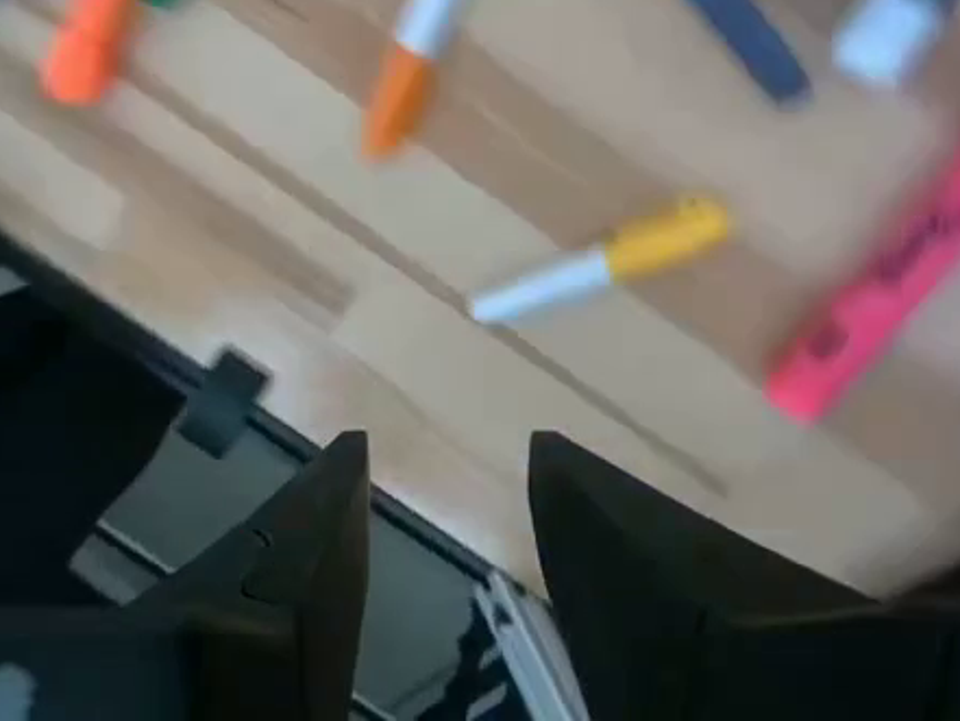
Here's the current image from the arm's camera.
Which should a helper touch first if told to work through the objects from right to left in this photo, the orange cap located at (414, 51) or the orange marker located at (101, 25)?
the orange cap
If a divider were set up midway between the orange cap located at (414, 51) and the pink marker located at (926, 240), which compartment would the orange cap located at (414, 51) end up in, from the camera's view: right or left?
left
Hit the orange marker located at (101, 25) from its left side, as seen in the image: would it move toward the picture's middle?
yes
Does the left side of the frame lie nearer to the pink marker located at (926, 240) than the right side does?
no
